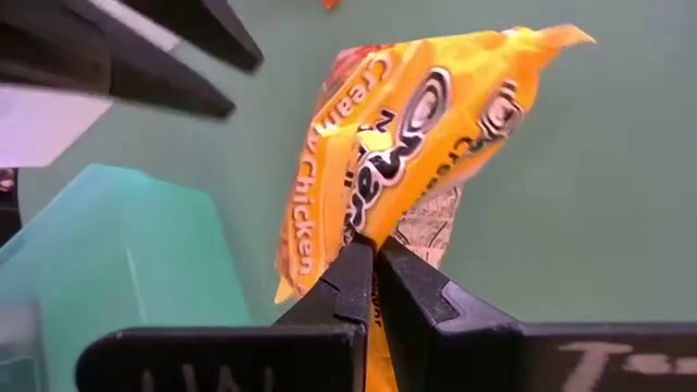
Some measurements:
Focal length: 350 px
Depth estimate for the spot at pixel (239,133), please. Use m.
Approximately 0.224 metres.

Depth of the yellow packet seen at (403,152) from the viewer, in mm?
Approximately 91 millimetres.

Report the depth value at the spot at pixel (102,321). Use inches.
Approximately 11.0 inches.

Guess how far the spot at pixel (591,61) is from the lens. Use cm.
Approximately 13.7 centimetres.

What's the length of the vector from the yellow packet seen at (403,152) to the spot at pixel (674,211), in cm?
Approximately 10.8 centimetres.

